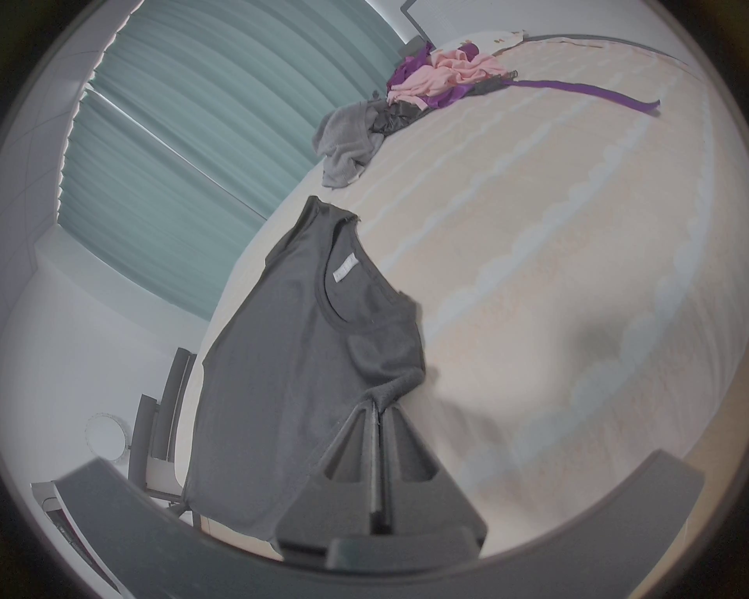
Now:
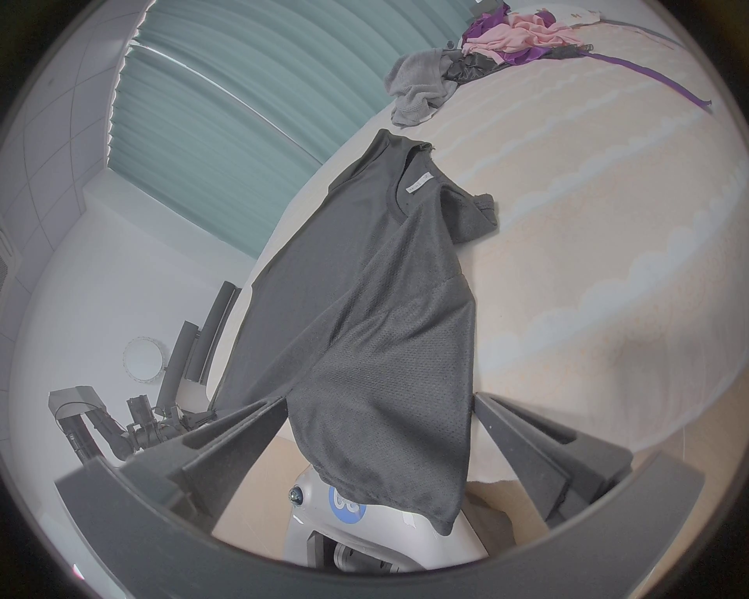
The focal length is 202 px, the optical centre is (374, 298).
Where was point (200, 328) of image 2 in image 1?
[159, 401]
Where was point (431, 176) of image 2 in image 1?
[356, 259]
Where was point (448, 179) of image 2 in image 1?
[373, 264]
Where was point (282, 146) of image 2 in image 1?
[225, 204]
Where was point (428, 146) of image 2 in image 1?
[354, 218]
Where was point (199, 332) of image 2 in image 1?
[158, 405]
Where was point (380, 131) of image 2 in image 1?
[310, 198]
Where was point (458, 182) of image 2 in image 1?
[382, 269]
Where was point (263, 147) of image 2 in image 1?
[207, 205]
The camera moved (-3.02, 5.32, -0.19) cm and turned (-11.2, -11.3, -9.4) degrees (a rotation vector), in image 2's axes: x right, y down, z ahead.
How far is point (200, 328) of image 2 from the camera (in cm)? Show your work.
In image 1: (159, 401)
Lens distortion: too large to triangulate
Estimated depth: about 183.2 cm
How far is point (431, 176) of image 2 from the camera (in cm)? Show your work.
In image 1: (356, 259)
Lens distortion: too large to triangulate
Estimated depth: about 19.2 cm
